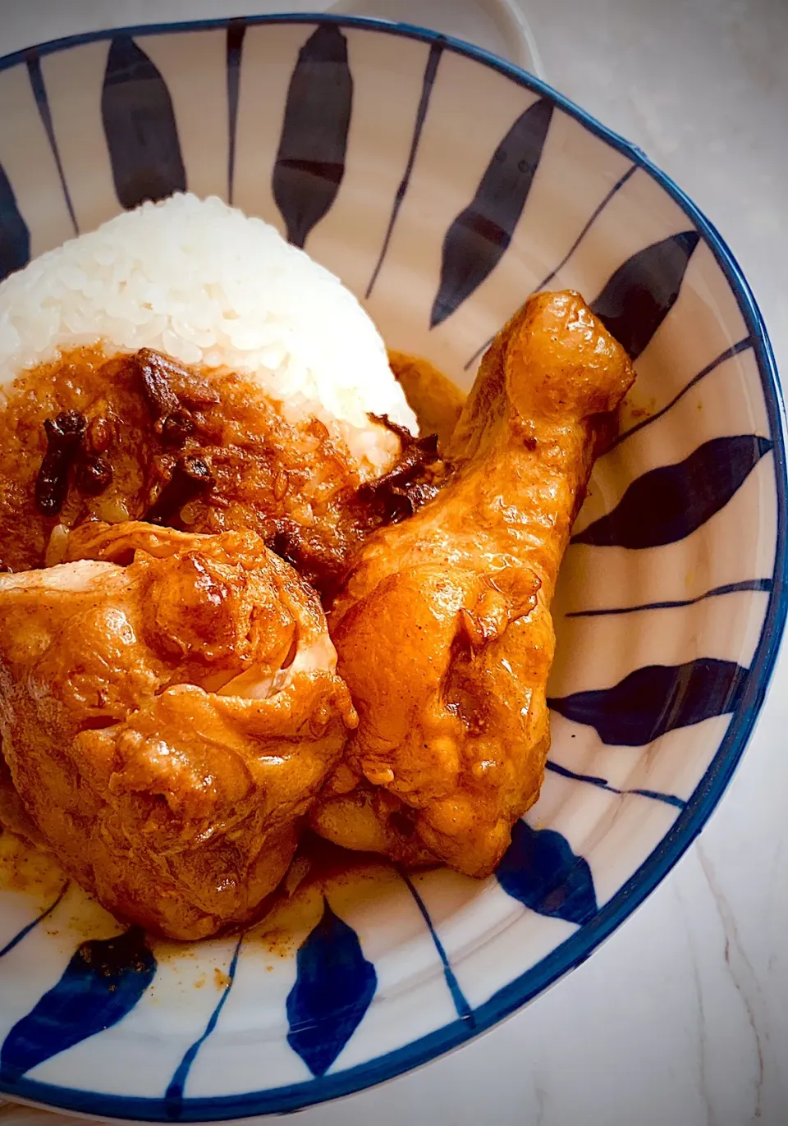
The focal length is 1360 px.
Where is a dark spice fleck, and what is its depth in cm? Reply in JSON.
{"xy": [59, 460], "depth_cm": 24.1}
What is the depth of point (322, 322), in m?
0.270
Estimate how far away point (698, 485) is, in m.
0.237
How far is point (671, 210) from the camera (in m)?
0.242
